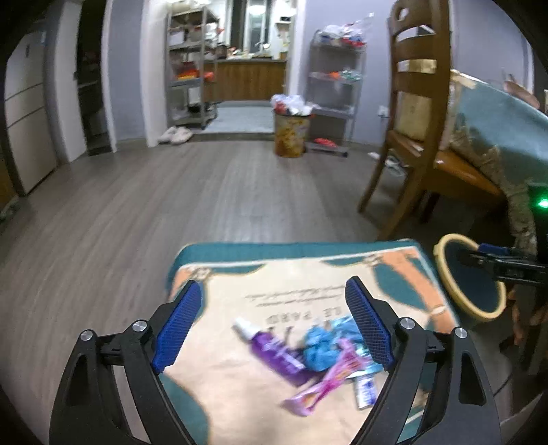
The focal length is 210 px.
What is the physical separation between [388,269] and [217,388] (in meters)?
0.356

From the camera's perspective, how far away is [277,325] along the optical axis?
0.277 metres

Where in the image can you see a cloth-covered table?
(496, 116)

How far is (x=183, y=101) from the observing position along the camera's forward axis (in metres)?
1.954

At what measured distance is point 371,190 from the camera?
0.830 meters

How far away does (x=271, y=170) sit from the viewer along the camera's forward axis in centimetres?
114.7

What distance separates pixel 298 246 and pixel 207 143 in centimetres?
136.3

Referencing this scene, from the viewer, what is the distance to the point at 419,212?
924 millimetres

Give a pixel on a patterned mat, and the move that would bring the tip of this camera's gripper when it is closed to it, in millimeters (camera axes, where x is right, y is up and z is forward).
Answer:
(308, 280), offset (56, -56, 210)

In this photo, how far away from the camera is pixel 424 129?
1.577 ft

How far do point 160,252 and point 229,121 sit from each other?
71.86 inches

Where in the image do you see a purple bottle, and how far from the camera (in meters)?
(274, 352), 0.222 meters

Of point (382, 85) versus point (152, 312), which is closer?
point (152, 312)

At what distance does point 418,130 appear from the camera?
1.599 ft

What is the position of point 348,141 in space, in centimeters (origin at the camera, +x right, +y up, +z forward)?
(55.3, 64.2, 143.5)

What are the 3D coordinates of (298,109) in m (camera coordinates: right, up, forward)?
(0.142, 0.704, 1.128)

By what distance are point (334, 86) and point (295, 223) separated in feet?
3.632

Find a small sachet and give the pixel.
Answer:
(364, 390)

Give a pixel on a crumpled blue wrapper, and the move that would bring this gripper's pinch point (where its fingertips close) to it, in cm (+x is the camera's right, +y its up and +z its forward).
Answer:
[322, 346], offset (5.7, -11.0, 9.0)

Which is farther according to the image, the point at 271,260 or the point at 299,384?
the point at 271,260

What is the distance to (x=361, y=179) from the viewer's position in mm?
1167

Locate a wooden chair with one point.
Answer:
(411, 113)
